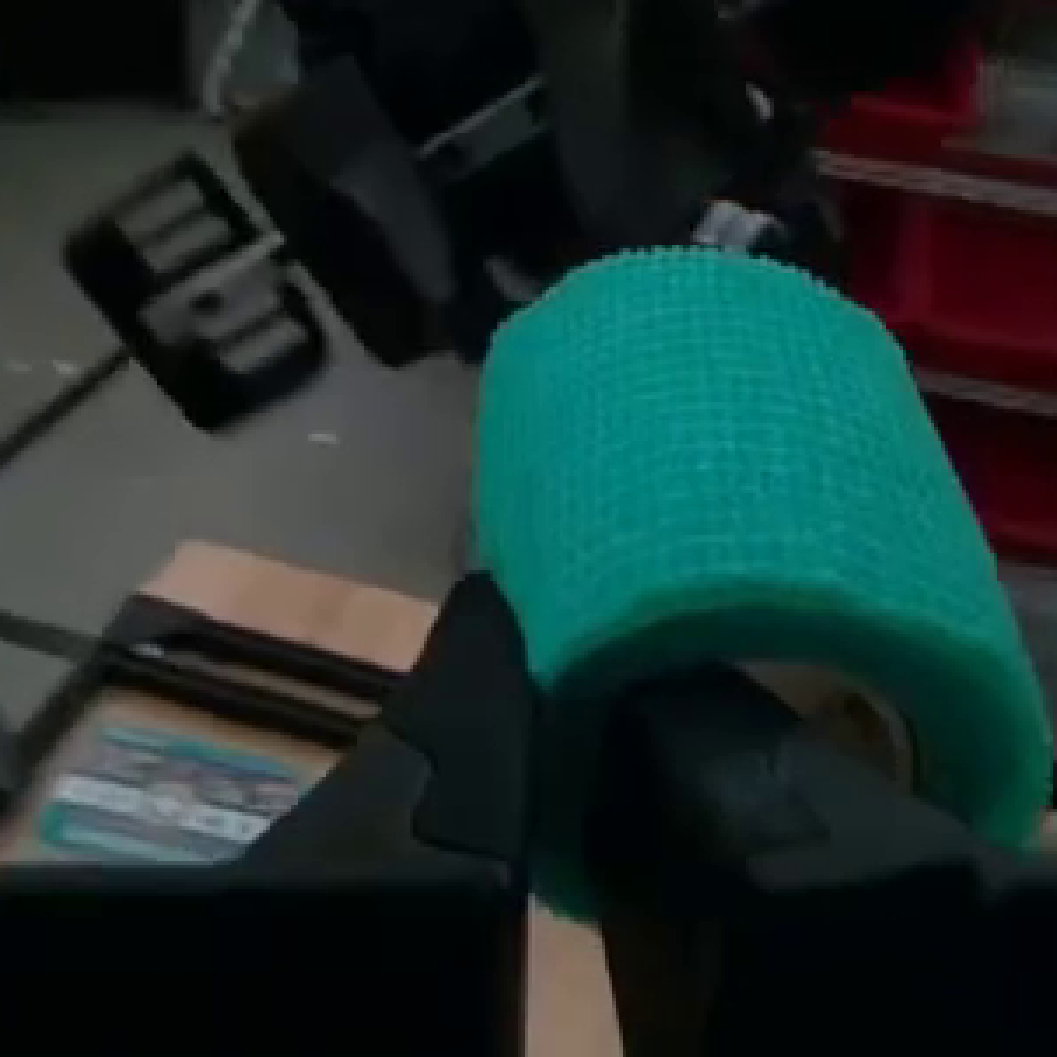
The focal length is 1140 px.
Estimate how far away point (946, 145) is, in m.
1.859
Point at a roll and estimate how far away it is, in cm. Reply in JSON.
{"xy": [722, 502], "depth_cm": 9.0}
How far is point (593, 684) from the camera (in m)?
0.085
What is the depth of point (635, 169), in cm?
17.5
